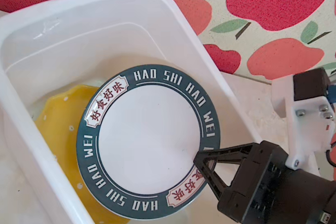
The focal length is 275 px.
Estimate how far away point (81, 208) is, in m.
0.207
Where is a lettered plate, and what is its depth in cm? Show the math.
Location: (146, 145)
Opposite edges: (119, 215), (174, 68)
Apparent size = √((174 - 119)² + (215 - 68)²) = 157 px
Actual size ≈ 16.7 cm
Distance from the camera = focal length · actual size / apparent size = 275 · 16.7 / 157 = 29.3 cm
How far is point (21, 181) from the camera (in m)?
0.356
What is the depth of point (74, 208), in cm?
20.4
